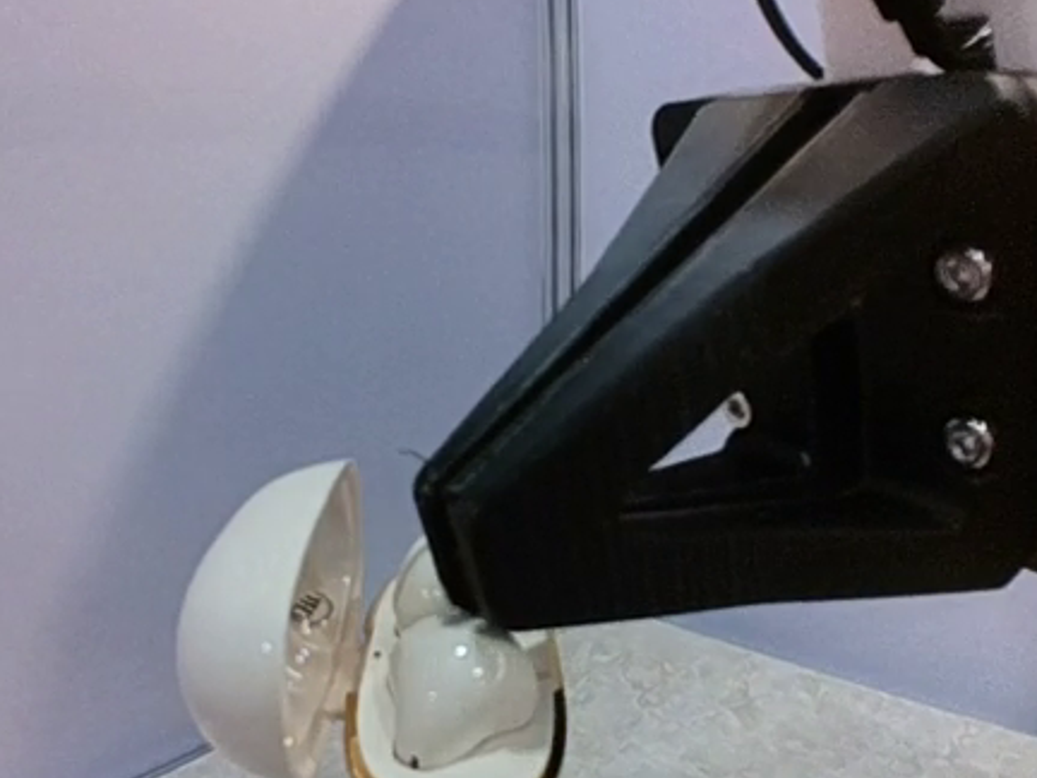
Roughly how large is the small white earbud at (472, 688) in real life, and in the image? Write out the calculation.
Physical size: about 1.4 cm
Endpoints: (395, 693), (539, 684)
Apparent size = sqrt((539 - 395)^2 + (693 - 684)^2) = 144 px
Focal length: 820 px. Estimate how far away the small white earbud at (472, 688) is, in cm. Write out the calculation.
Depth = focal length * physical size / apparent size = 820 * 1.4 / 144 = 8.0 cm
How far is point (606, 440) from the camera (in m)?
0.075
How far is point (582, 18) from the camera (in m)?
0.798
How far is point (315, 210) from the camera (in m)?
0.637
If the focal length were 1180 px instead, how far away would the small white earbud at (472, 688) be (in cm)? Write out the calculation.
Depth = focal length * physical size / apparent size = 1180 * 1.4 / 144 = 11.5 cm
